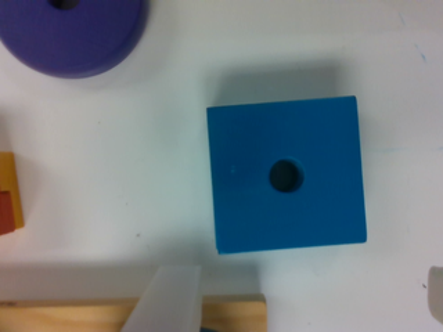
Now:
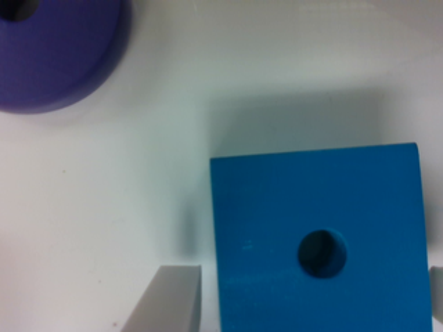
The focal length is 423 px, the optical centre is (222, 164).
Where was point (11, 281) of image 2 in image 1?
[60, 204]
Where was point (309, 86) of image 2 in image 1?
[282, 58]
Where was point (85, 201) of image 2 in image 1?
[114, 145]
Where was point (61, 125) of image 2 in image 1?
[96, 88]
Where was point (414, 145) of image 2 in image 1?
[353, 98]
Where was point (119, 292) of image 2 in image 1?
[140, 212]
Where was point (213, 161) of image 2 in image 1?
[209, 109]
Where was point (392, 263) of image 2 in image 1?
[336, 182]
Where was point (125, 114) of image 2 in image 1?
[143, 80]
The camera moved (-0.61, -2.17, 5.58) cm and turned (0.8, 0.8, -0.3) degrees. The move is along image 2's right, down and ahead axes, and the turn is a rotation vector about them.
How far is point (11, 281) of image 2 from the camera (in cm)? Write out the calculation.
Match in image 1: (60, 204)
Lens distortion: small
With the camera's turn undone = (60, 204) rotated by (-0.8, -0.8, 0.3) degrees = (53, 209)
Parallax in y = 209 - 281 = -72 px
Pixels from centre = 209 - 164 = 45 px
Depth = (focal length * move down - pixels from centre * move ahead) / parallax = (423 * (-2.17) - 45 * 5.58) / (-72) = (-917.91 - 251.1) / (-72) = -1169.01 / (-72) = 16.2 cm
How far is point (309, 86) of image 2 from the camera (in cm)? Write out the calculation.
Match in image 1: (282, 58)
Lens distortion: small
With the camera's turn undone = (282, 58) rotated by (-0.8, -0.8, 0.3) degrees = (276, 65)
Parallax in x = 276 - 309 = -33 px
Pixels from centre = 276 - 222 = 54 px
Depth = (focal length * move right - pixels from centre * move ahead) / parallax = (423 * (-0.61) - 54 * 5.58) / (-33) = (-258.03 - 301.32) / (-33) = -559.35 / (-33) = 16.9 cm
